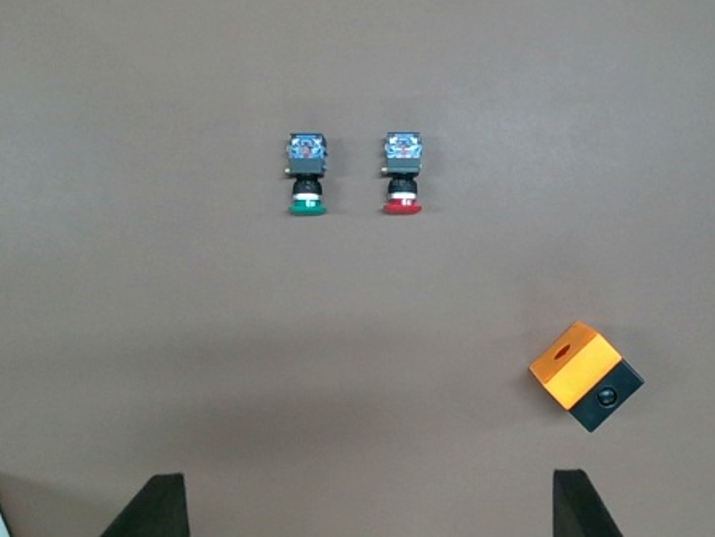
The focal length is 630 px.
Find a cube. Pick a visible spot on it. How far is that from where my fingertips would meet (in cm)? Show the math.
Where the fingertips would meet: pixel (370, 482), depth ≈ 16.4 cm
Cube: pixel (580, 370), depth ≈ 58.1 cm
Forward = object depth − fingertip depth = 58.1 − 16.4 = 41.7 cm
Right of the fingertips ≈ 16.9 cm
Down from the fingertips ≈ 4.7 cm
Total distance = √(forward² + right² + down²) = √(41.7² + 16.9² + 4.7²) = 45.2 cm
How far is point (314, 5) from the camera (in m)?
0.634
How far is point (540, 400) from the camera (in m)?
0.660
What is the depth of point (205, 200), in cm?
64.7
